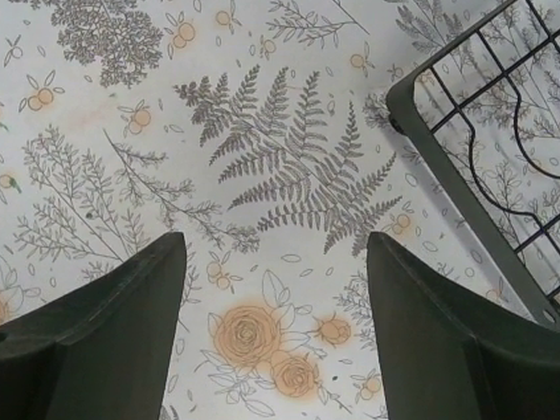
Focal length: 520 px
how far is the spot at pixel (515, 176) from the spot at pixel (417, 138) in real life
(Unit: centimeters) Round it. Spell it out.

Nine centimetres

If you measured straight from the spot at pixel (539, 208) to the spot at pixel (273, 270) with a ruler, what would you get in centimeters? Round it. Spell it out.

Eighteen centimetres

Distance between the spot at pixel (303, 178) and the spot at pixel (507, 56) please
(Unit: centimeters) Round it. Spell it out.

Fifteen centimetres

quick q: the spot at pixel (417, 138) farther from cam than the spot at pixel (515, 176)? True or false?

False

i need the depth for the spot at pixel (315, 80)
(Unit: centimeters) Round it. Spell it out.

Thirty-two centimetres

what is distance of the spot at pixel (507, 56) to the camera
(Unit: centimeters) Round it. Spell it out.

Thirty-three centimetres

